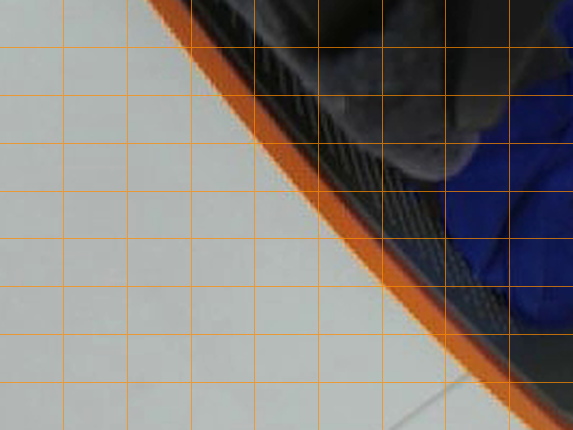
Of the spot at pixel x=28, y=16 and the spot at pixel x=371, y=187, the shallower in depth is the spot at pixel x=371, y=187.
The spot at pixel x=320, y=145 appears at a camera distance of 42.6 centimeters.
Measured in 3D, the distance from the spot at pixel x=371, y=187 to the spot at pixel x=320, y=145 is 4.2 centimeters.
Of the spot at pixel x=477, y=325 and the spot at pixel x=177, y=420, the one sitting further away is the spot at pixel x=177, y=420.
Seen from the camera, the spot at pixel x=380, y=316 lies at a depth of 62.2 centimeters.
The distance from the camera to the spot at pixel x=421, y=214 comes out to 50.5 centimeters.
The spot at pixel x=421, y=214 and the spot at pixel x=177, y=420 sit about 22.5 centimeters from each other.
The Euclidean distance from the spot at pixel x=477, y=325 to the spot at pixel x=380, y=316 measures 17.8 centimeters.
